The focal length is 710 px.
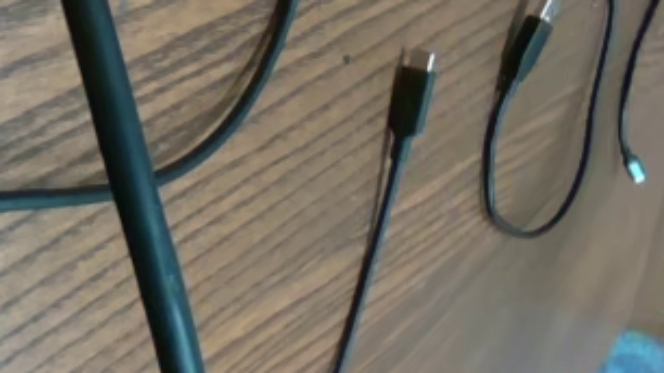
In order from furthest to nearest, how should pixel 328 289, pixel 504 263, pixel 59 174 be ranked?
pixel 504 263
pixel 328 289
pixel 59 174

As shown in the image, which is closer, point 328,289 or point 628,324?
point 328,289

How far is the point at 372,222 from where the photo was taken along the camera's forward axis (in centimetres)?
28.0

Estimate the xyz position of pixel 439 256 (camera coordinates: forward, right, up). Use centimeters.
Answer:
(35.1, 5.0, -3.4)

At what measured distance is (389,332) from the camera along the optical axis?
0.325 metres

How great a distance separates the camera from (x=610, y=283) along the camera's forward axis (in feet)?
2.505

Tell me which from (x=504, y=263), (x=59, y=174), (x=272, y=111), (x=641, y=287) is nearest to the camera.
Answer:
(x=59, y=174)

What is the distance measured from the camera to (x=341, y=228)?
0.859ft

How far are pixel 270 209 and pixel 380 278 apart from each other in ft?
0.316

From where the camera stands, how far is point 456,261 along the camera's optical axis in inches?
14.70

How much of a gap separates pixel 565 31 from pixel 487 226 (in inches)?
4.63

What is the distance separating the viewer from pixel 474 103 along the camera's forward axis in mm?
335

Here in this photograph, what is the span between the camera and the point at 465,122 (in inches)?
13.01

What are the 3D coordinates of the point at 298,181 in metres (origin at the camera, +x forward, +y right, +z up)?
(0.229, -0.012, 0.002)

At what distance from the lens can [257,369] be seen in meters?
0.238

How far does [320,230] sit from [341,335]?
58 millimetres

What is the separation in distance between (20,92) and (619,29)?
0.464 metres

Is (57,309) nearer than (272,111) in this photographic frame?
Yes

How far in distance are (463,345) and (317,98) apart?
0.798ft

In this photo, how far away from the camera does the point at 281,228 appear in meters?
0.228

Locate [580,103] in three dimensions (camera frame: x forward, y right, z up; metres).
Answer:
(0.483, 0.155, 0.053)

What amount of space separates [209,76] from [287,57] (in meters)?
0.034

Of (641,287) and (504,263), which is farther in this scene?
(641,287)
